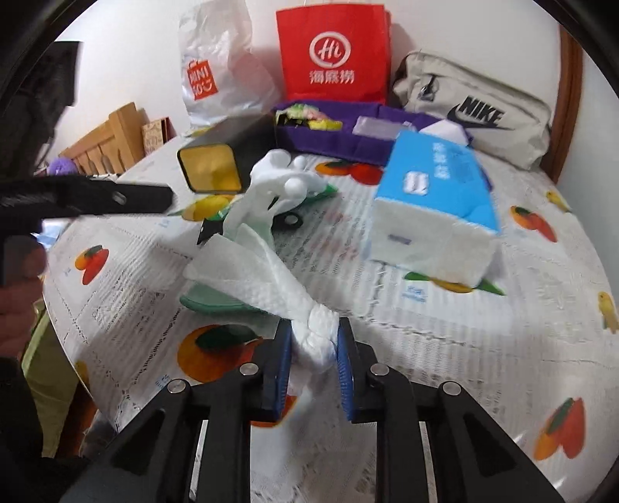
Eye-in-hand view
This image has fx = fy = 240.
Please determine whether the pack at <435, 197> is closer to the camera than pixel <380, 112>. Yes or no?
yes
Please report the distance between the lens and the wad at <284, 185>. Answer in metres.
0.177 metres
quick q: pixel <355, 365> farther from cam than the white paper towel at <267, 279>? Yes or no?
no
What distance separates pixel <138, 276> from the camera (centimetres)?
17.4 centimetres
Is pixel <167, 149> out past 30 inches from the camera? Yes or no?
no
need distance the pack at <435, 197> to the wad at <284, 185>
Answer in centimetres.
11.0 centimetres
